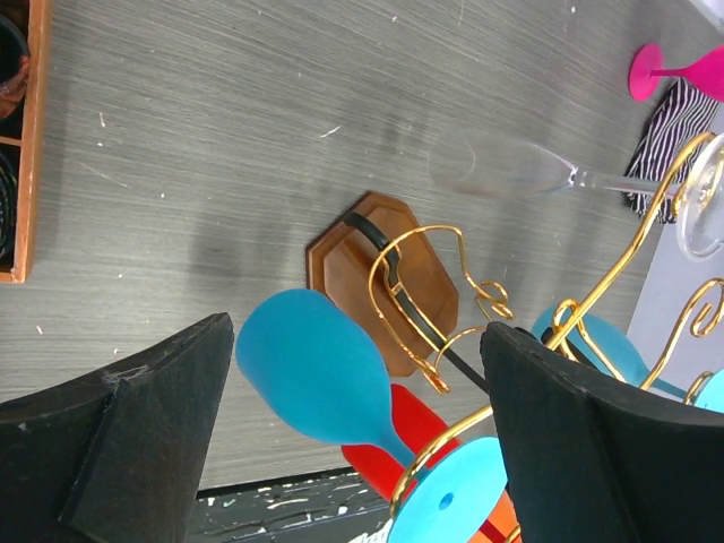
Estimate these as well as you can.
Tell me if the point at (456, 450) is farther away than the point at (501, 25).
1: Yes 2: No
2: No
Tell me if the point at (101, 29) is farther away than the point at (514, 140).
1: No 2: Yes
1: No
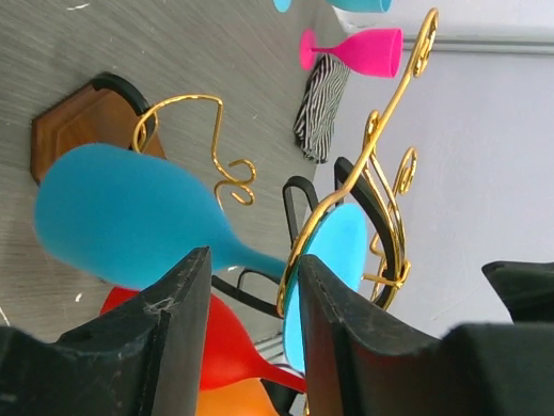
Tell me if the point at (407, 6) is farther away than the point at (115, 223).
1: Yes 2: No
1: Yes
Tell me if the point at (142, 244) is farther away than the point at (504, 158).
1: No 2: Yes
1: No
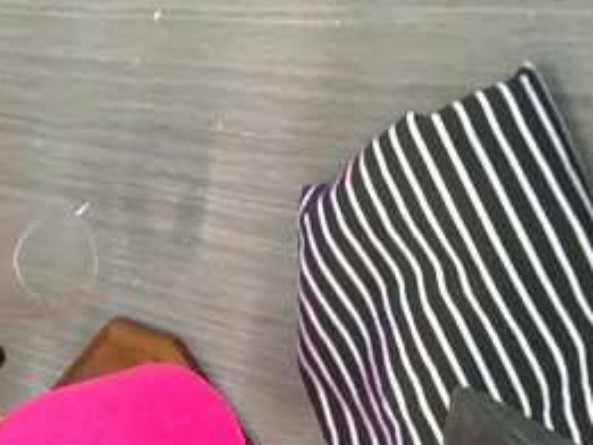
Tell me if the point at (39, 150) is farther away than the point at (316, 42).
1: No 2: Yes
2: Yes
Tell me if the point at (321, 314) is farther away than the point at (78, 375).
1: Yes 2: No
2: No
